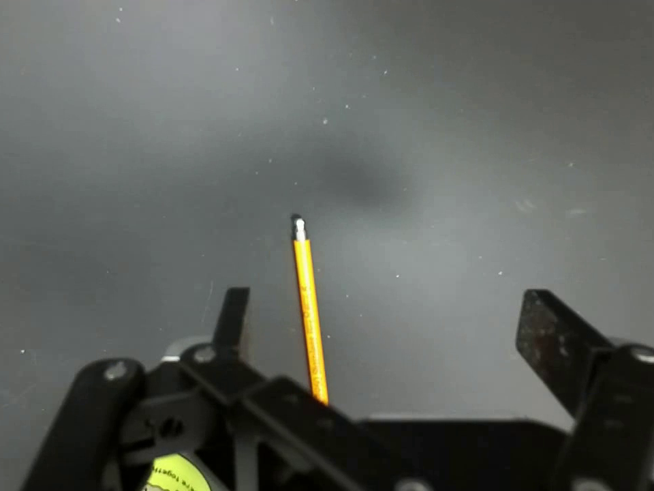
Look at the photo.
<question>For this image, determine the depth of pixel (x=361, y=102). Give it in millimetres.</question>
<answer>246 millimetres</answer>
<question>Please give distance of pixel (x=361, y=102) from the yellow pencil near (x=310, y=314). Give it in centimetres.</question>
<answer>11.1 centimetres</answer>
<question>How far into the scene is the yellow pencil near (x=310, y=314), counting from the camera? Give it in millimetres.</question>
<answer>266 millimetres</answer>
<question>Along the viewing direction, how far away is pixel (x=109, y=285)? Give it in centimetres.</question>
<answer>25.5 centimetres</answer>
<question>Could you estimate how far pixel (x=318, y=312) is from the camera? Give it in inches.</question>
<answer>10.7 inches</answer>
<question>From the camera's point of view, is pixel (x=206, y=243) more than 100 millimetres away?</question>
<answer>Yes</answer>
